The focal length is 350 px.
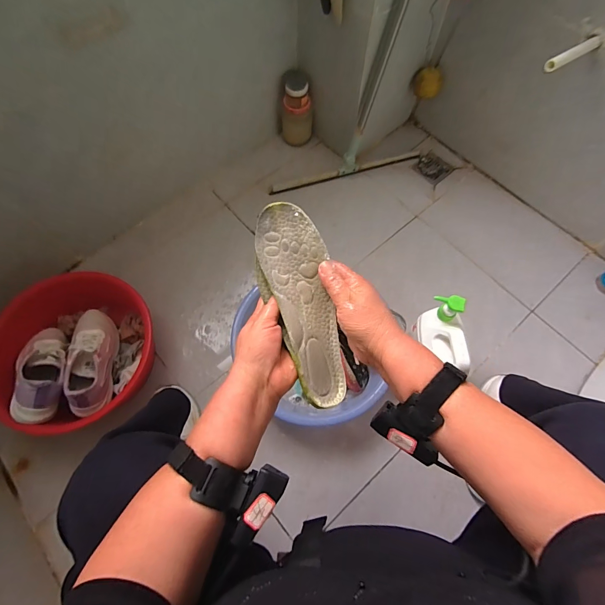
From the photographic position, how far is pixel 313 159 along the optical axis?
108.9 cm

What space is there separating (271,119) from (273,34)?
0.698 feet

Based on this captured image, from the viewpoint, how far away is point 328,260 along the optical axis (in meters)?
0.391

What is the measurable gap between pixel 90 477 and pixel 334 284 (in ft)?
1.079

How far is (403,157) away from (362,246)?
0.365 metres

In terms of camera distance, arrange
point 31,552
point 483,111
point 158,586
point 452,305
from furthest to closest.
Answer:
point 483,111 > point 31,552 > point 452,305 > point 158,586

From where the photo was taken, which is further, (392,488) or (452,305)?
(392,488)

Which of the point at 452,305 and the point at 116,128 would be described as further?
the point at 116,128

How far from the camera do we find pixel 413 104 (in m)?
1.095

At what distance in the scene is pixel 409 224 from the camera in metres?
1.011

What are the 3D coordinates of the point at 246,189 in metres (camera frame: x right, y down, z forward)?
(-0.166, -0.336, 1.037)

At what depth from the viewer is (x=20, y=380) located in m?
0.673

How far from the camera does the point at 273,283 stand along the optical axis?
387mm

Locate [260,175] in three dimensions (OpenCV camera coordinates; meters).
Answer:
(-0.129, -0.391, 1.070)

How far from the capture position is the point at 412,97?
41.87 inches

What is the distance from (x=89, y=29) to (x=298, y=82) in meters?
0.523

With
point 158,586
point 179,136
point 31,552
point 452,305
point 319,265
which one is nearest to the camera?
point 158,586

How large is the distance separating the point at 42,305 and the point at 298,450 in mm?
670

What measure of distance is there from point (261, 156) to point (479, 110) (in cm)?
64.1

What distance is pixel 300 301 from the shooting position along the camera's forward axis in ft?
1.289

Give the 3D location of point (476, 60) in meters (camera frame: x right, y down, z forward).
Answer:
(0.453, -0.628, 0.905)

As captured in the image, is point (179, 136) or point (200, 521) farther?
point (179, 136)

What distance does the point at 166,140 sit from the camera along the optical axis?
34.15 inches
